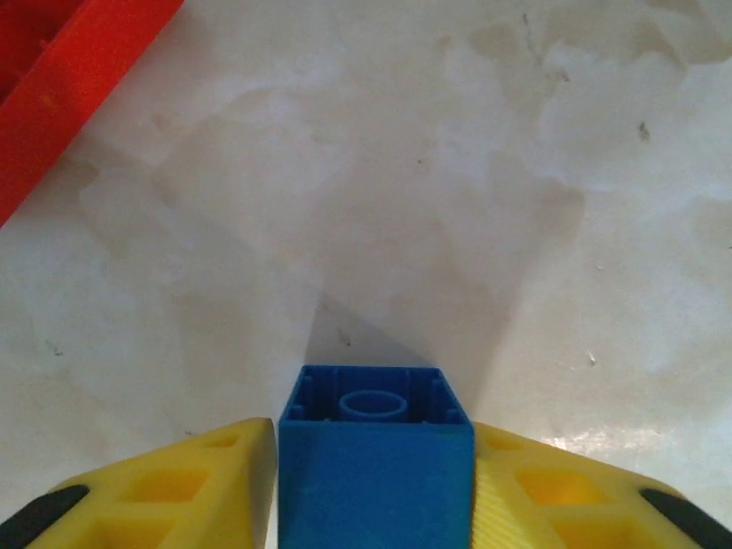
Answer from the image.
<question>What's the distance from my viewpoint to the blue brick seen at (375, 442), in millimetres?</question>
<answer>71 mm</answer>
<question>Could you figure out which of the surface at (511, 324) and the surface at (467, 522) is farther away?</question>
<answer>the surface at (511, 324)</answer>
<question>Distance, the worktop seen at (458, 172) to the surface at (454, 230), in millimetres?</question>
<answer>13 mm</answer>
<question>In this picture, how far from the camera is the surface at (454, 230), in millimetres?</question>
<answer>99 mm</answer>
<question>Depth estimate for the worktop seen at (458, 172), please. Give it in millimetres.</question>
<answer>98 mm</answer>
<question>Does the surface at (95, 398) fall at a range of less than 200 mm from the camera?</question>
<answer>yes</answer>
